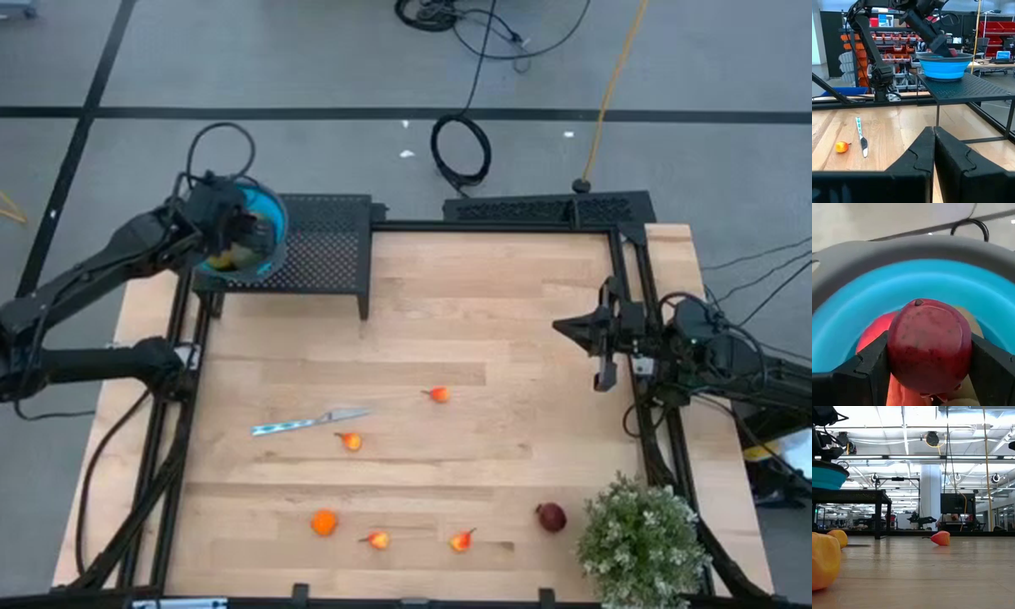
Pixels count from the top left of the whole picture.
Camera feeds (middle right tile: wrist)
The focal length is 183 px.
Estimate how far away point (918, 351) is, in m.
0.080
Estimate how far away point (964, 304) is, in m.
0.146
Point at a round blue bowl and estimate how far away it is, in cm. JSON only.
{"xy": [1011, 315], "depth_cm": 13.1}
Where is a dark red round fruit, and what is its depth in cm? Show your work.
Position in the image: (928, 343)
Edges: (929, 299), (929, 393)
Size in pixels = 393 - 299 = 94 px
Real size ≈ 4.5 cm
Depth = focal length · real size / size in pixels = 183 · 4.5 / 94 = 8.8 cm
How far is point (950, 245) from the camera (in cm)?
13.0
